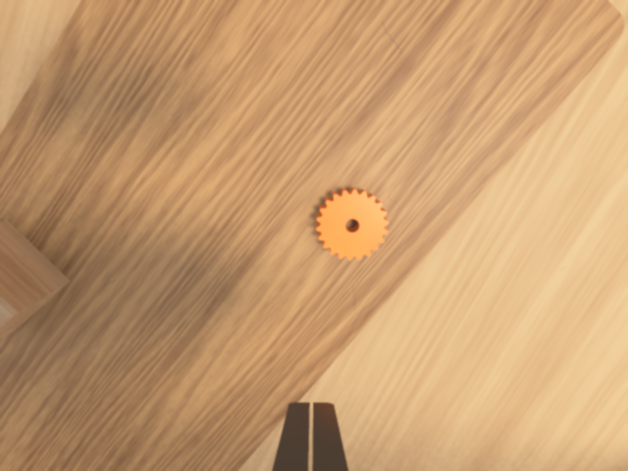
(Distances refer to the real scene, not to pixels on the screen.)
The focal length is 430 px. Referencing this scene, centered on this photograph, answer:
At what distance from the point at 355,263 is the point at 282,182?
60mm

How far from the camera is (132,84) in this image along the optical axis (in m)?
0.215

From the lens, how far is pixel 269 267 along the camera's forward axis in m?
0.238

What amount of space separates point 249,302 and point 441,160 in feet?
0.426

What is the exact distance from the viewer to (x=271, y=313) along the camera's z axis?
9.60 inches

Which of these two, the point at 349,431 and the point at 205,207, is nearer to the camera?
the point at 205,207

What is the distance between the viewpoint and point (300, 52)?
0.696 ft

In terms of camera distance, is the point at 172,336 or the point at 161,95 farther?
the point at 172,336

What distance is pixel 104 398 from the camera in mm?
256

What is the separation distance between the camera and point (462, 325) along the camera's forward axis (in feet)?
0.813

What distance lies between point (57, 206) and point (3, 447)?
15.9 centimetres

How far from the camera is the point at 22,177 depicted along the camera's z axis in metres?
0.226

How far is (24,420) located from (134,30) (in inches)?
9.23

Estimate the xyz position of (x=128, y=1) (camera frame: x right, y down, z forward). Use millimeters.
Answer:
(-90, -113, 207)

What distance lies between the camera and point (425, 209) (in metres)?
0.230

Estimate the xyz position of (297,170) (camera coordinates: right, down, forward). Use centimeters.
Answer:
(-0.9, -3.4, 22.5)

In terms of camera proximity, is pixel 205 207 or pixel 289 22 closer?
pixel 289 22
